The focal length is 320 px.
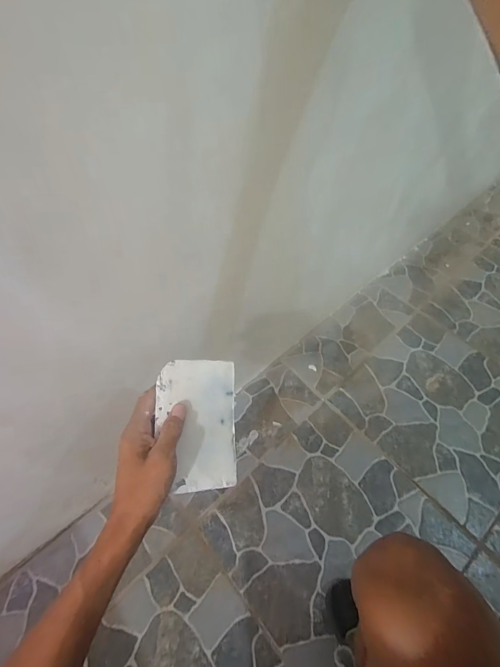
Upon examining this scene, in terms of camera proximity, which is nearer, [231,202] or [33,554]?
[231,202]

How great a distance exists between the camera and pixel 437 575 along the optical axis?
27.1 cm

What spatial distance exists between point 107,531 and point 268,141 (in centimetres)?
44.1

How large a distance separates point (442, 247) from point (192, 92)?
1006 mm

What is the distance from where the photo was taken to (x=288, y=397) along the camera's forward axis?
79.9cm

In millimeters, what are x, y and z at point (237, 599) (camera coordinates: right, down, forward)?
(-22, 492, 597)

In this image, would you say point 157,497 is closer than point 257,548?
Yes

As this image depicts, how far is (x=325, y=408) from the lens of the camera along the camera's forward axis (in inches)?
30.74

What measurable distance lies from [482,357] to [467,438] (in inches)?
8.83

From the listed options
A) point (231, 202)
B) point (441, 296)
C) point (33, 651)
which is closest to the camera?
point (33, 651)

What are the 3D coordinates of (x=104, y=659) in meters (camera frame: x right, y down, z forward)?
(-0.252, 0.568, 0.563)

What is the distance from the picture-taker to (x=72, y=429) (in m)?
0.47

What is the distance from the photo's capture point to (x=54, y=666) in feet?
0.83

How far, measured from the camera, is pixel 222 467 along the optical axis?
0.38 m

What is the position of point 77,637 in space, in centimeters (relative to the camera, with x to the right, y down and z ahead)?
(-14.2, 25.0, 26.7)

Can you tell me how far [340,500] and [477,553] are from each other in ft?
0.89

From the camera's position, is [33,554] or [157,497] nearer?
[157,497]

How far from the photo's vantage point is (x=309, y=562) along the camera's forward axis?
24.39 inches

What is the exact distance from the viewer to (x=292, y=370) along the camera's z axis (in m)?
0.84

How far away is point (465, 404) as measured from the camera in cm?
77.4

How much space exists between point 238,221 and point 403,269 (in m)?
0.76

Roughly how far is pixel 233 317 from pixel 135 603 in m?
0.56

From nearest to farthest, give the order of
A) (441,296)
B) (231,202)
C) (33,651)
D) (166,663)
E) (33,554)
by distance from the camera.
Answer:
(33,651) < (231,202) < (166,663) < (33,554) < (441,296)
